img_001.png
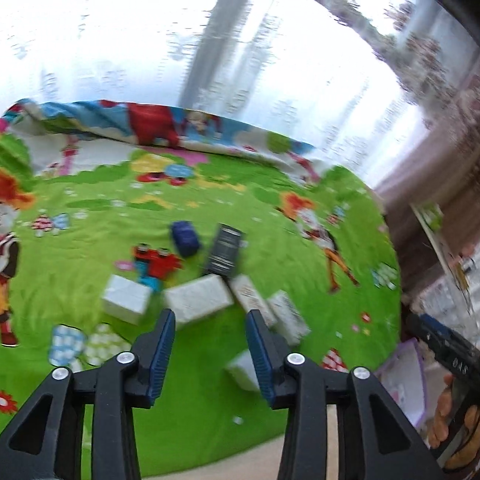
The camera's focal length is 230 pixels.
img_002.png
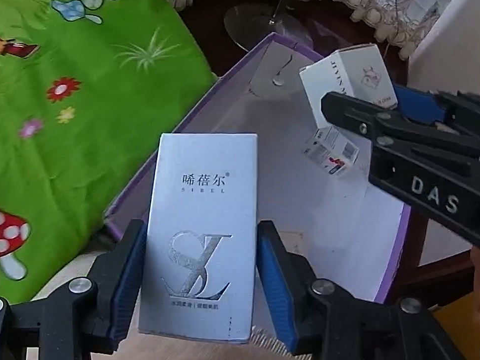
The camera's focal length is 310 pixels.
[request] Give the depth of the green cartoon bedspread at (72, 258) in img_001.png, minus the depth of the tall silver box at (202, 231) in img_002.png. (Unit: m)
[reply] 0.154
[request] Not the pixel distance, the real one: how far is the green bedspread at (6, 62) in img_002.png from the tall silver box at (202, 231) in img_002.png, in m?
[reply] 0.299
